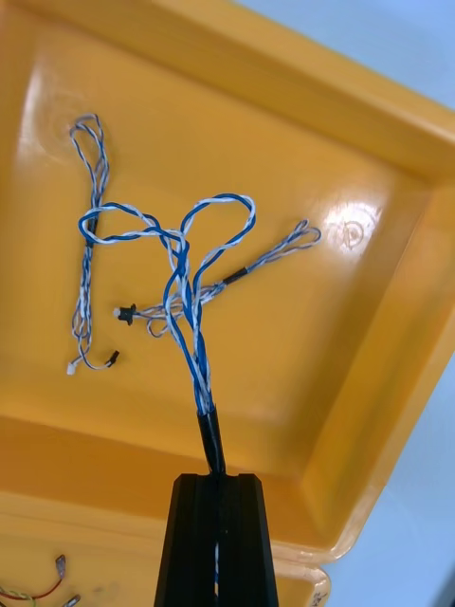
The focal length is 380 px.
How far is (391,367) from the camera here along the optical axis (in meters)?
0.270

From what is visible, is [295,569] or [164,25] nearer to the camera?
[164,25]

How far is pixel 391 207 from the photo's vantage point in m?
0.277

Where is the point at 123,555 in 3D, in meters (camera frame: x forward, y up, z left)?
(0.324, -0.221, 0.084)

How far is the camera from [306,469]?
0.324m

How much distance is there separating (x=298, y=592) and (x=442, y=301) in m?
0.246

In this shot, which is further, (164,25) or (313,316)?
(313,316)

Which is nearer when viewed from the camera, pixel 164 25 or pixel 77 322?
pixel 164 25

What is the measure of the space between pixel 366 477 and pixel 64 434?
22.4 cm

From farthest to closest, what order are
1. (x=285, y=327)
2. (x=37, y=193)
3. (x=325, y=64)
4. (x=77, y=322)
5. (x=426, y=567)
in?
1. (x=426, y=567)
2. (x=285, y=327)
3. (x=77, y=322)
4. (x=37, y=193)
5. (x=325, y=64)

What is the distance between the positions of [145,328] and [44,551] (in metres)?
0.216

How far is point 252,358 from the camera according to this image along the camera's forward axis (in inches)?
11.57

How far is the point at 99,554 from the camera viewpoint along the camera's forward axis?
1.051 feet

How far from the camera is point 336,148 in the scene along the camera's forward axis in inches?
10.24

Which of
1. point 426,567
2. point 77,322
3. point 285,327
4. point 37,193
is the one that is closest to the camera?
point 37,193

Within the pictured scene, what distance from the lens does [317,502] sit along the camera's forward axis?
30.0cm

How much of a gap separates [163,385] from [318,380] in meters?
0.126

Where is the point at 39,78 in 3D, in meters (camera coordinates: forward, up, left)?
(0.227, 0.138, 0.110)

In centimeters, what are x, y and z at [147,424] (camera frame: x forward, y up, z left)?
(29.6, -9.6, 5.7)

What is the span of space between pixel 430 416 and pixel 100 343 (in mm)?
295

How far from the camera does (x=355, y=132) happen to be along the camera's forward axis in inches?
9.42

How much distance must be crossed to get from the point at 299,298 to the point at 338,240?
2.05 inches

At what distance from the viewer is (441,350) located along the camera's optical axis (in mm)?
243
